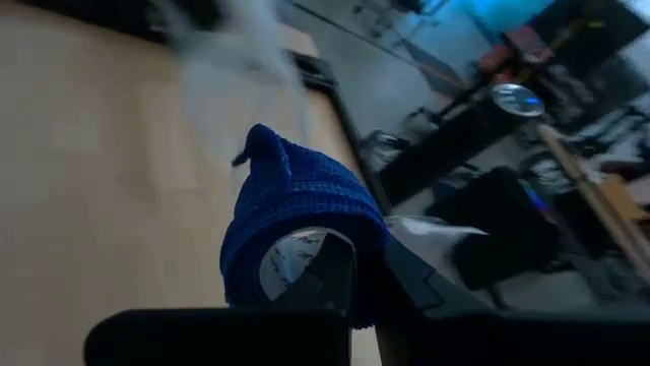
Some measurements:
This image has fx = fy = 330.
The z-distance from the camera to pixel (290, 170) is 0.10 metres.
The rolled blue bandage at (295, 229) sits 0.09 metres from the camera.
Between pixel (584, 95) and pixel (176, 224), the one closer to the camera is pixel (176, 224).
